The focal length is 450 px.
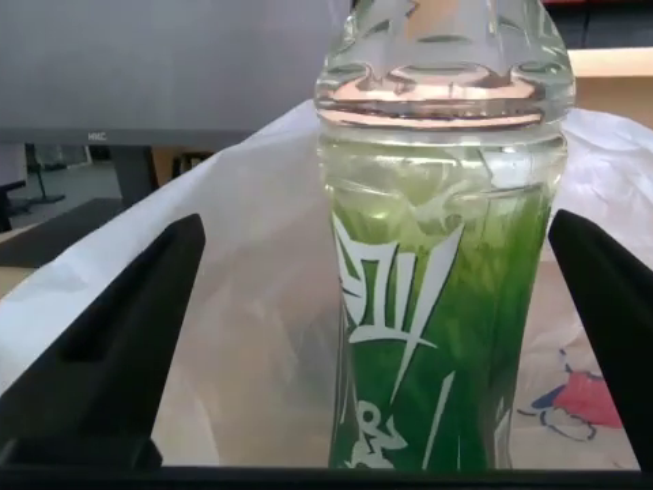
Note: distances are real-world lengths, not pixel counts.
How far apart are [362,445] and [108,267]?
80 mm

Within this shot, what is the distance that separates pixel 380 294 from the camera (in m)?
0.101

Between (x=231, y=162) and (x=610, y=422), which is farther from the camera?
(x=610, y=422)

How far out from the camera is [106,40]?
410 mm

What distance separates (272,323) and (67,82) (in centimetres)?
37.5

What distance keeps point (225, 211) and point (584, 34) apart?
183.1 cm

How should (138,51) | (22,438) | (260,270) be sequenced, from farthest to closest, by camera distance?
(138,51)
(260,270)
(22,438)

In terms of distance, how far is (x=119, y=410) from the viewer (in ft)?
0.247

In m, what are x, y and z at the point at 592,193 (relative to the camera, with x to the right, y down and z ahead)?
(0.128, -0.025, 0.211)

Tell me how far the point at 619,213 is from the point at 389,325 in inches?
6.58

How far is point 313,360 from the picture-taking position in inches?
8.14

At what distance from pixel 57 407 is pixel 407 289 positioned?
6.5cm

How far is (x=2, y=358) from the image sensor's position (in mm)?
94

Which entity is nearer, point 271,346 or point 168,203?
point 168,203

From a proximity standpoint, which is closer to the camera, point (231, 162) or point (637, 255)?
point (231, 162)

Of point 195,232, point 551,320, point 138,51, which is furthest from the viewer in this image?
point 138,51

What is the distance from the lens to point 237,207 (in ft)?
0.470

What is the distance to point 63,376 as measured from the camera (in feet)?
0.237

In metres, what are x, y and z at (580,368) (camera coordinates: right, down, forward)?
(0.133, 0.065, 0.230)

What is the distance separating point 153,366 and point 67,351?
1.7 cm

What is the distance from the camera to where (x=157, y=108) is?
0.406 metres

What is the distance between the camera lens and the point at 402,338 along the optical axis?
0.103 metres

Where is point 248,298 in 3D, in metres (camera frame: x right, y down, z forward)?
(-0.028, 0.020, 0.166)
